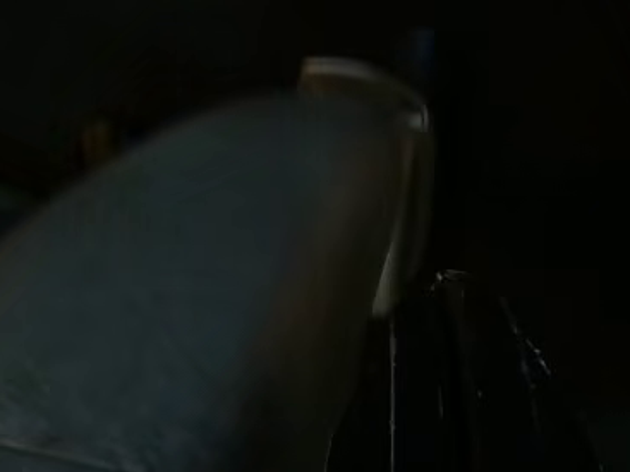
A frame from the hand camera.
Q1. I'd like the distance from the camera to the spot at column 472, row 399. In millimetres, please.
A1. approximately 75 millimetres

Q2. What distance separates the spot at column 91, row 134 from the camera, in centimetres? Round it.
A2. approximately 68 centimetres

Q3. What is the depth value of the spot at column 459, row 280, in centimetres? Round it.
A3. approximately 9 centimetres

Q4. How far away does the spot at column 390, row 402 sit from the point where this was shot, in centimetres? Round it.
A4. approximately 8 centimetres

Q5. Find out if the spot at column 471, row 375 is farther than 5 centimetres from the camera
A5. yes

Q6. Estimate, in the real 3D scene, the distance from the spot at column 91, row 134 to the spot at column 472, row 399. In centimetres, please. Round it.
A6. approximately 66 centimetres

